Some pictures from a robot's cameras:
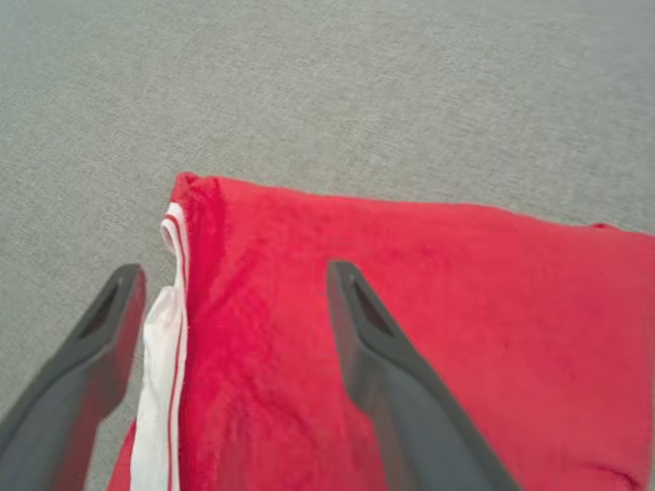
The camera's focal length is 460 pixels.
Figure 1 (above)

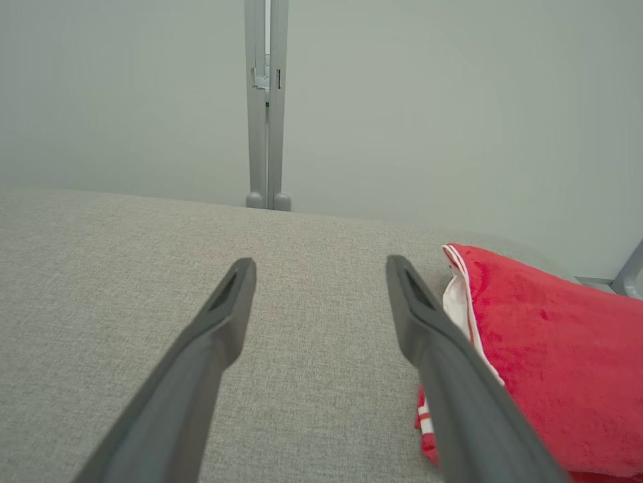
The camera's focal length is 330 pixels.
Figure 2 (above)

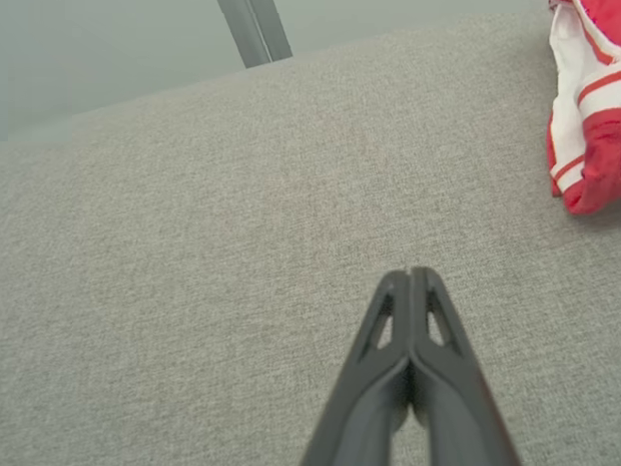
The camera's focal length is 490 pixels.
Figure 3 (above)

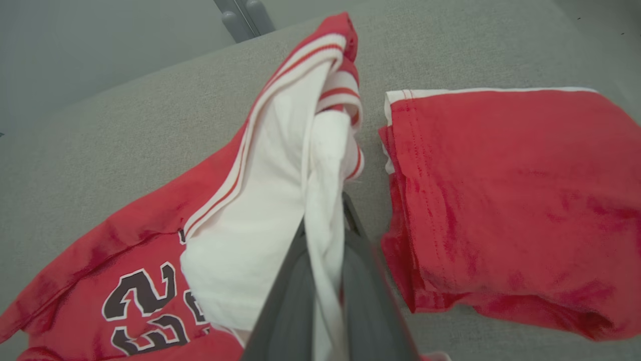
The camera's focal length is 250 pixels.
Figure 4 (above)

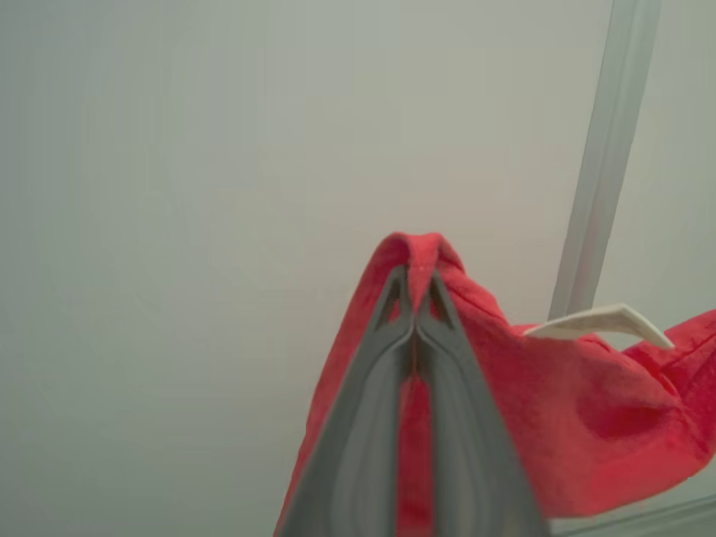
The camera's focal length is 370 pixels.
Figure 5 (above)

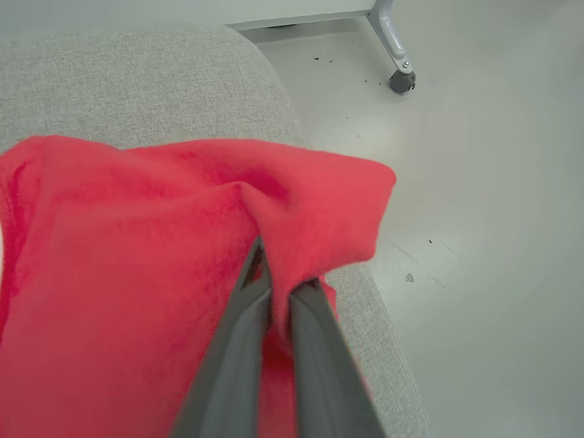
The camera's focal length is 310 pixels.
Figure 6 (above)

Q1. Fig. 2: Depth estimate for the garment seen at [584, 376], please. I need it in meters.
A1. 0.178

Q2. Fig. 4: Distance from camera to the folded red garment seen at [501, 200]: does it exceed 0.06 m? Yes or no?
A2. Yes.

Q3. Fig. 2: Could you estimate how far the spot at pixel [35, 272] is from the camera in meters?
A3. 0.284

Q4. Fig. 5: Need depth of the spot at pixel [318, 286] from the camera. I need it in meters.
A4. 0.378

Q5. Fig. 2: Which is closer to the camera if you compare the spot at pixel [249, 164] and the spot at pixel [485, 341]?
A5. spot at pixel [485, 341]

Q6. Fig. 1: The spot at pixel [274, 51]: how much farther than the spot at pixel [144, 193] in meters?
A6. 0.048

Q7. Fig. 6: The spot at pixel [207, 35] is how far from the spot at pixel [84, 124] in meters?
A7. 0.122

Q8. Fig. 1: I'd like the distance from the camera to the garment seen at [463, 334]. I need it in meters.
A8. 0.227

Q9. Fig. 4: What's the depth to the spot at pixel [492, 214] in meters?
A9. 0.124

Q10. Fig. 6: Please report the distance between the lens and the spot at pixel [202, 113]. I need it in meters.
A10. 0.225

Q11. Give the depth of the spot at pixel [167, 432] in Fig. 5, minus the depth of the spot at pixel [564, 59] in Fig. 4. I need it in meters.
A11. 0.238

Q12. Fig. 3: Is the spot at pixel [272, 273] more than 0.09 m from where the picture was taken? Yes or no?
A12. Yes.

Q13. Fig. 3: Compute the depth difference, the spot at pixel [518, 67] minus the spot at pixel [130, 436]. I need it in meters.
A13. 0.105

